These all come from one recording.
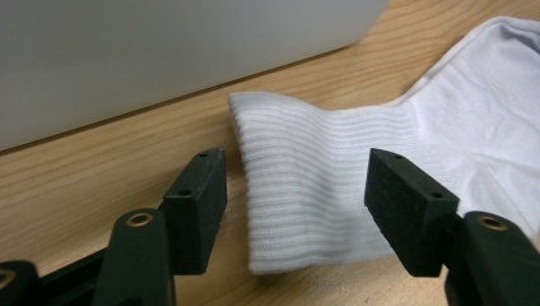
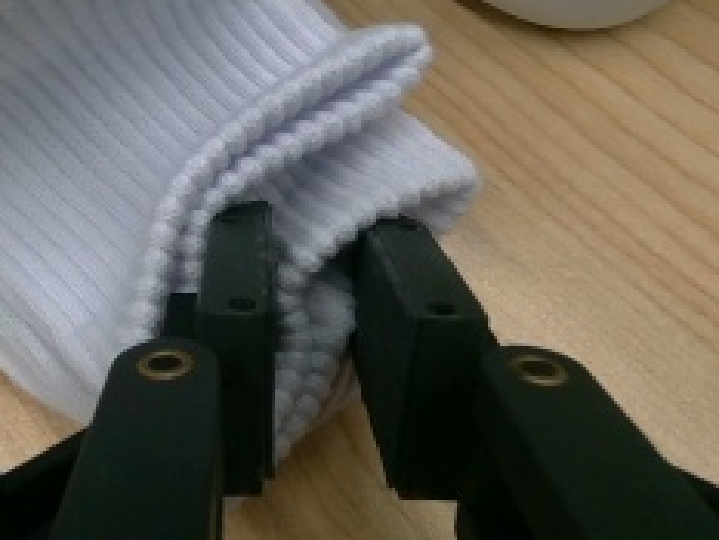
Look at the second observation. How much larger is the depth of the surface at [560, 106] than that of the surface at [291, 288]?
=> Looks like 0.050 m.
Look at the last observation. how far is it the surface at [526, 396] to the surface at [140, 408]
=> Best guess: 0.037 m.
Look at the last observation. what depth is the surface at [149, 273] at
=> Looks like 0.090 m.
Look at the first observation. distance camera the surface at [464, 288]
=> Looks like 0.068 m.
